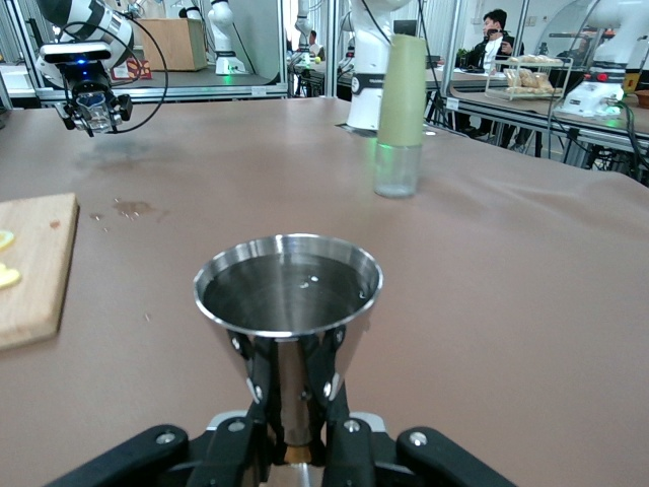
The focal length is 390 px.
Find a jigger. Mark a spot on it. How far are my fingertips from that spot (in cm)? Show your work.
Where the fingertips would meet: pixel (303, 396), depth ≈ 16.4 cm
Jigger: pixel (289, 299), depth ≈ 11.9 cm
Forward = object depth - fingertip depth = 11.9 - 16.4 = -4.5 cm
Right of the fingertips ≈ -0.1 cm
Down from the fingertips ≈ -4.6 cm
Distance = √(forward² + right² + down²) = √((-4.5)² + (-0.1)² + (-4.6)²) = 6.4 cm
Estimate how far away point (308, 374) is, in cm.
9.0
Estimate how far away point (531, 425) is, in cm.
26.1
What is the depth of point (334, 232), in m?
0.521
